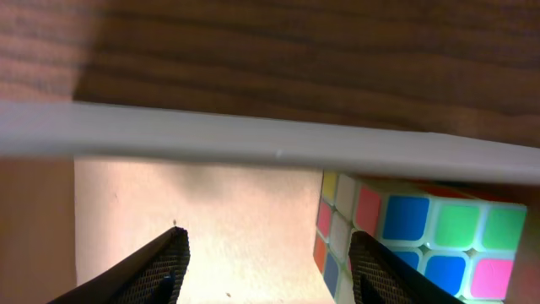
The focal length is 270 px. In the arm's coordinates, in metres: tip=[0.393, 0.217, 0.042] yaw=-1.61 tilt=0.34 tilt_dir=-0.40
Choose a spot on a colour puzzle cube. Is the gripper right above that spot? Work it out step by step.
Colour puzzle cube: pixel (449, 226)
Spot straight below the gripper: (256, 207)
Offset right in the picture ≈ 0.063 m
Offset up in the picture ≈ 0.008 m, ignoring height (the point only appears below the landing spot because of the viewpoint)
Picture right, in the arm's axes = (cos(yaw), sin(yaw)) = (cos(-1.61), sin(-1.61)) = (-0.039, -0.999)
Picture up, in the arm's axes = (-sin(yaw), cos(yaw)) = (0.999, -0.039)
Move = offset right × picture right + offset up × picture up = 0.063 × (-0.039, -0.999) + 0.008 × (0.999, -0.039) = (0.006, -0.063) m
Target = tip + move = (0.393, 0.217) + (0.006, -0.063) = (0.399, 0.154) m
Length of the move = √(0.006² + (-0.063)²) = 0.063 m
Lined up (within 0.02 m)? 0.063 ≥ 0.02, so no
